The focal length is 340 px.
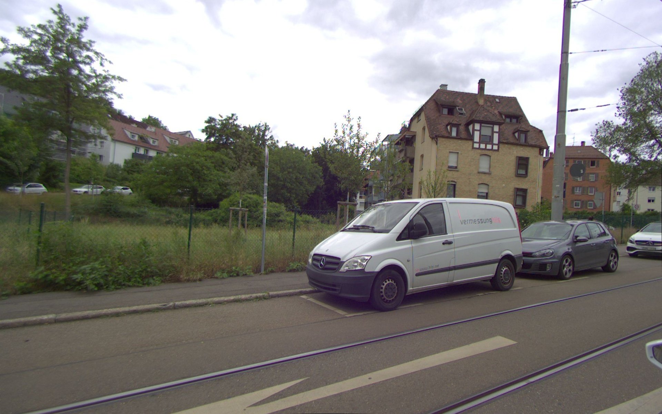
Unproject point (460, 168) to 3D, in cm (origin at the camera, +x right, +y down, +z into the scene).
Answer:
(1324, -406, 3540)

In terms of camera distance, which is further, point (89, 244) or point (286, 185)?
point (286, 185)

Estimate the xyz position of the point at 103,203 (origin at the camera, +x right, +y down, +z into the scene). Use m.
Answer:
(-22.06, -0.61, 32.63)

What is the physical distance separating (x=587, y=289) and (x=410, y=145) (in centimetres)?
3540

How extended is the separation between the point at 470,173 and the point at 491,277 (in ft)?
101

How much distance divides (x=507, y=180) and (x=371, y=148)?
28902mm

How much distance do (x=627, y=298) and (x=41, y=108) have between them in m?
34.8

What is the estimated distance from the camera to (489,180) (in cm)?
3563

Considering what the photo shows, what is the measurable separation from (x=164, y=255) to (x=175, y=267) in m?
0.42

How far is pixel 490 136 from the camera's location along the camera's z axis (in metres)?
35.8

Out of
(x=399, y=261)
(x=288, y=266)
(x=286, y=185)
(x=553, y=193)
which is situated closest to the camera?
(x=399, y=261)

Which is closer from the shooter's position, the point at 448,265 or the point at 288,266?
the point at 448,265

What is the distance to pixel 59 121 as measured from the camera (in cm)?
2798

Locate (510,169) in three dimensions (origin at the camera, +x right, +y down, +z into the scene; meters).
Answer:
(18.64, -4.02, 35.78)

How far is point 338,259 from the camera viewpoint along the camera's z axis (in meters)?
5.53

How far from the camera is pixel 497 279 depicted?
7065 mm

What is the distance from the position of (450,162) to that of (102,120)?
32552mm

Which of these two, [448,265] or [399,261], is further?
[448,265]

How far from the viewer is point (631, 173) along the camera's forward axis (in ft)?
128

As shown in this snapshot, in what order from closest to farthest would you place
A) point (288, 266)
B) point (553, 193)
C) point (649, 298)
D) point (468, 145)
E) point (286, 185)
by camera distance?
point (649, 298)
point (288, 266)
point (553, 193)
point (468, 145)
point (286, 185)

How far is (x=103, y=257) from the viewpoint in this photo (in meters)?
6.72

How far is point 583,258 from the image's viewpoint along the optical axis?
911 cm

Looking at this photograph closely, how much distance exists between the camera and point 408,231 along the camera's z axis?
5776 mm
